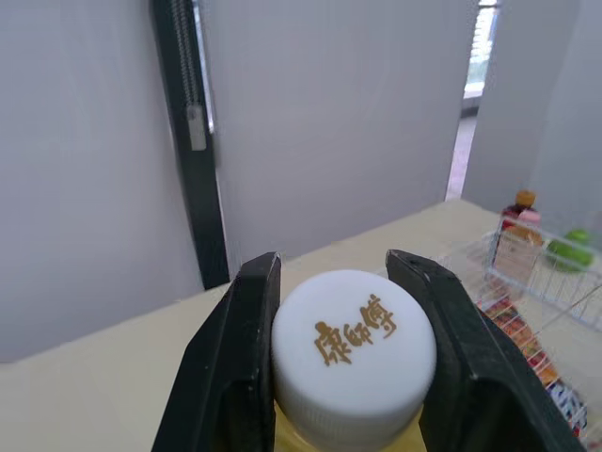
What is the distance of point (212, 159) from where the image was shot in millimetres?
698

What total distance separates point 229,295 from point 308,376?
0.022 metres

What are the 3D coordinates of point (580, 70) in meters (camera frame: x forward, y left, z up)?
(0.837, -0.636, 0.360)

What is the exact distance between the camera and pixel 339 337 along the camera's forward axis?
0.068 meters

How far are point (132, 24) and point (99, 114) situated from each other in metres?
0.148

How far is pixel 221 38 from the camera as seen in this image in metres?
0.636

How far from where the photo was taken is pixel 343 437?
63 millimetres

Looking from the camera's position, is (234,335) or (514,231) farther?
(514,231)

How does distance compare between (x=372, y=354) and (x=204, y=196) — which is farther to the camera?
(x=204, y=196)

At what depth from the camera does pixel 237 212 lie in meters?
0.809

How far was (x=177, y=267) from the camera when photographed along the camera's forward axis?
77.8 cm

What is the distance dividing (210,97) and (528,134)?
779mm

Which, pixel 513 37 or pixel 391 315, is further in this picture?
pixel 513 37

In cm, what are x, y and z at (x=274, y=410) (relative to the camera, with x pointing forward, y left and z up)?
(6.8, 0.5, -3.4)

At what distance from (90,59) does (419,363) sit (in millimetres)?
658

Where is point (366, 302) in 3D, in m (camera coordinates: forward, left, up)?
(0.072, -0.012, -0.015)

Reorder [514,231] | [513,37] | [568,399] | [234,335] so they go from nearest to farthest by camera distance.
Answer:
[234,335]
[568,399]
[514,231]
[513,37]

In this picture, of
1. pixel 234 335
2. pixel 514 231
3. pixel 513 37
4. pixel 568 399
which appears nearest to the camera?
pixel 234 335

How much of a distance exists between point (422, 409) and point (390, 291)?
0.023 metres

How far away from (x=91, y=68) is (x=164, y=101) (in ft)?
0.374

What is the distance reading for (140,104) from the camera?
612 millimetres

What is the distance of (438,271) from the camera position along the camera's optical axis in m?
0.079

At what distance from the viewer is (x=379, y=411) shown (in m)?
0.060
